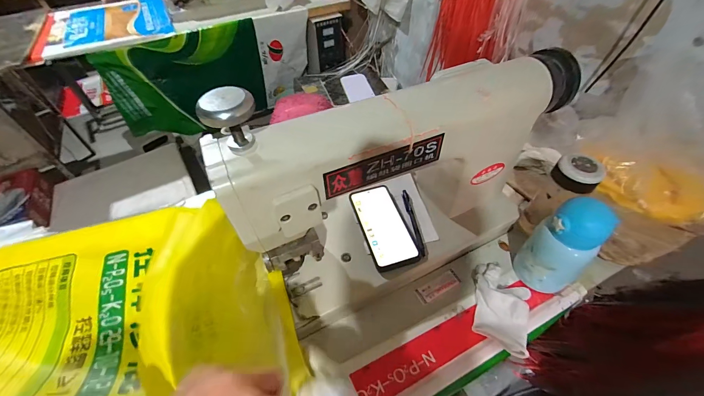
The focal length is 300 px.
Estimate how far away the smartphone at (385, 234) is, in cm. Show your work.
Edge pixels: (370, 188), (401, 267)
True size parallel to the image plane: about 15.0 cm
Size in pixels = sqrt((401 - 370)^2 + (267 - 188)^2) = 85 px
Depth = focal length * true size / size in pixels = 300 * 15.0 / 85 = 52.9 cm
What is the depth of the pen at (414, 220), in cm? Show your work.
Edge pixels: (404, 190), (424, 257)
True size parallel to the image plane: about 12.7 cm
Size in pixels = sqrt((424 - 404)^2 + (257 - 190)^2) = 70 px
Depth = focal length * true size / size in pixels = 300 * 12.7 / 70 = 54.4 cm
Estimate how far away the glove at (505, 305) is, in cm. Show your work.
Edge pixels: (477, 265), (527, 357)
True size parallel to the image plane: about 16.9 cm
Size in pixels = sqrt((527 - 477)^2 + (357 - 265)^2) = 105 px
Depth = focal length * true size / size in pixels = 300 * 16.9 / 105 = 48.3 cm
